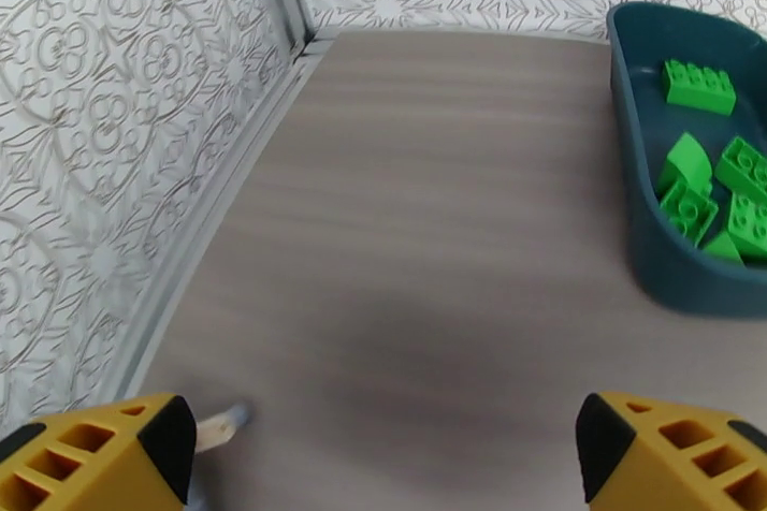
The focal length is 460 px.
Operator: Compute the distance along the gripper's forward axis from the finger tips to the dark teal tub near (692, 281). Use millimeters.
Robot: 70mm
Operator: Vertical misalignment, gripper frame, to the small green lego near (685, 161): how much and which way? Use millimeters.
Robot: Up by 14mm
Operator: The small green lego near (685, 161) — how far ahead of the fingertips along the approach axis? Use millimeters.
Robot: 145mm
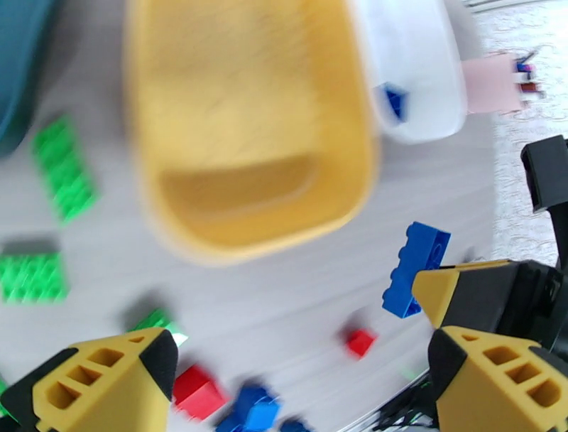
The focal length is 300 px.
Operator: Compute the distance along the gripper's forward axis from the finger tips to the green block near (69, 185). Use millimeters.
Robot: 82mm
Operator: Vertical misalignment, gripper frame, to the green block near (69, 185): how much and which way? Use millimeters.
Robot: Up by 31mm
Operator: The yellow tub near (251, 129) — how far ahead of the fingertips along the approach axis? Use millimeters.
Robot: 174mm
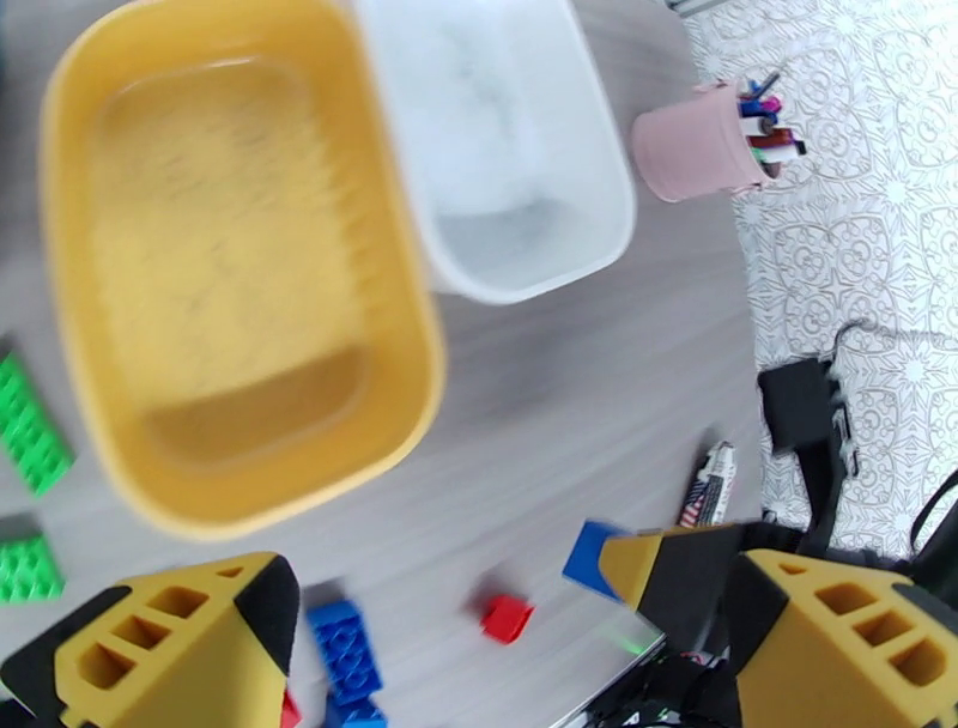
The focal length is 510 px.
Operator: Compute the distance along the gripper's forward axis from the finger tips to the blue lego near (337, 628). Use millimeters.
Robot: 88mm
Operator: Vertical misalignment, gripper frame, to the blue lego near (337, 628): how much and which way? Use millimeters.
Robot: Down by 168mm
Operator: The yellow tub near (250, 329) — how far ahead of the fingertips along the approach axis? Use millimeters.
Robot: 157mm
